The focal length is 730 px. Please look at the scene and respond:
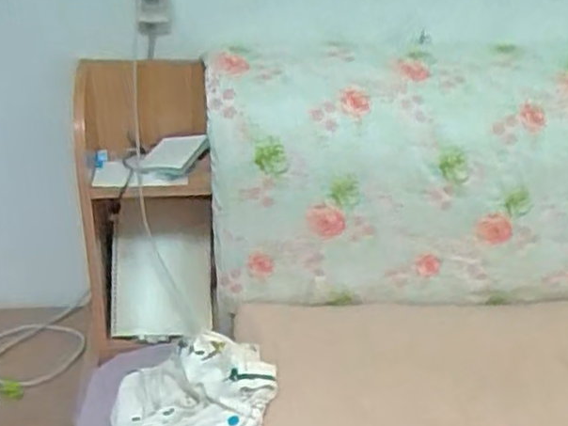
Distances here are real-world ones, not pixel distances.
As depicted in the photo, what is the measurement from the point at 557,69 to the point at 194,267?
69.0 centimetres

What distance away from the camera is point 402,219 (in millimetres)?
1135

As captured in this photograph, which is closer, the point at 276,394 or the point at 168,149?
the point at 276,394

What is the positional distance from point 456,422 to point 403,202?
340mm

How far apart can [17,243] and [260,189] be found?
52.9cm

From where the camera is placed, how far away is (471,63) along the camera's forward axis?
1189 millimetres

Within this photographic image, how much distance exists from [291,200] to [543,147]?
40.5 cm

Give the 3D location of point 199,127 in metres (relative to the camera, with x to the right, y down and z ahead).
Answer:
(-0.146, -0.148, 1.279)

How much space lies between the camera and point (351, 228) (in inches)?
43.89

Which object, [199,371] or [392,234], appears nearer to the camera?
[199,371]

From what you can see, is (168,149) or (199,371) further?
(168,149)

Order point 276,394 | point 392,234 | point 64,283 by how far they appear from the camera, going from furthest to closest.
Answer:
1. point 64,283
2. point 392,234
3. point 276,394

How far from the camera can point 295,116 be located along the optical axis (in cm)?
105.0

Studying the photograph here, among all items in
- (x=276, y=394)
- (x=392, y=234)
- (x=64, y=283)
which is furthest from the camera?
(x=64, y=283)

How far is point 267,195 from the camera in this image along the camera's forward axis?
108.2 centimetres

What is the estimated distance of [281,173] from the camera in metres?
1.072

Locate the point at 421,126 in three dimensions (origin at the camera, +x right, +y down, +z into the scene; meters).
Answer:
(0.212, -0.132, 1.112)

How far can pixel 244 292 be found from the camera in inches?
46.01

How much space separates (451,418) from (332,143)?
43.1cm

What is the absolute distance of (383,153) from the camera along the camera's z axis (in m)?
1.097

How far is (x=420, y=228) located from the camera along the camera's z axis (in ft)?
3.769

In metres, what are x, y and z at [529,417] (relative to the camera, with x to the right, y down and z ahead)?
(0.353, 0.292, 1.014)

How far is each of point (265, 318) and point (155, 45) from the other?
49.6 cm
